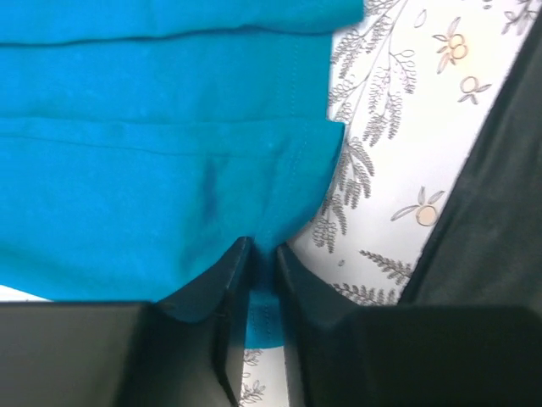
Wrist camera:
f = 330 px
Work out how far the surface at (x=47, y=162) is from the camera's viewpoint. I need it in millimetres.
=> About 168 mm
Report the depth value at the teal hem seen at (x=262, y=314). I need it in millimetres.
=> About 151 mm
Not the pixel distance, the real one: how far is the black strip seen at (x=500, y=211) from the teal hem seen at (x=262, y=314) in millimetres?
=> About 107 mm
How far from the camera would you say the black strip seen at (x=500, y=211) is in millimetres?
=> About 130 mm
What's the length of the vector from the surface at (x=124, y=298) to the surface at (x=364, y=234) in millimetres?
=> About 122 mm
Need the camera-distance difference: the surface at (x=89, y=132) minus the surface at (x=478, y=123). I need it in millimetres.
=> About 34 mm
